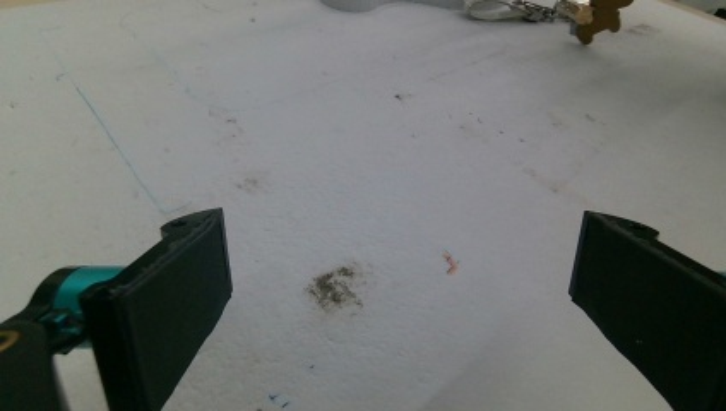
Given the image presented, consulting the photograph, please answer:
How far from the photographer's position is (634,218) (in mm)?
213

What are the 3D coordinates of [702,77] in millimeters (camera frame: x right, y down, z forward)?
(324, -122, 352)

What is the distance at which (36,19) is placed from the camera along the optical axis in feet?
0.914

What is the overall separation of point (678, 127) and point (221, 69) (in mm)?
349

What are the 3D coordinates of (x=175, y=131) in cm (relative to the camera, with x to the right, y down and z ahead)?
(-10.9, -4.3, 21.5)

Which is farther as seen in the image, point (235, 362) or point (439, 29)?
point (439, 29)

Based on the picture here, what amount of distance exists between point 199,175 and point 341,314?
10.6 centimetres

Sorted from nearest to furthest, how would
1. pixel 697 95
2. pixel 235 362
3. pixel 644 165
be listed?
pixel 235 362, pixel 644 165, pixel 697 95

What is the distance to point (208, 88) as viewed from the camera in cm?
24.7

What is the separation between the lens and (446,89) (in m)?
0.280

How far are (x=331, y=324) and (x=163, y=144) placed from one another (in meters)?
0.140

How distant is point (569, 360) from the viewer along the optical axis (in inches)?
6.00

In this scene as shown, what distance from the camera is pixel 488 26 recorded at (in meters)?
0.373

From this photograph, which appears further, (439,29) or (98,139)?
(439,29)

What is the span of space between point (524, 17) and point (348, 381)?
1.332 ft

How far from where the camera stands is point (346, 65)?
287mm

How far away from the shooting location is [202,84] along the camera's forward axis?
249 millimetres

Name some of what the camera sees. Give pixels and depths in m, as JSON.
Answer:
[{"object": "brown charm", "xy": [598, 19], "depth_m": 0.349}]
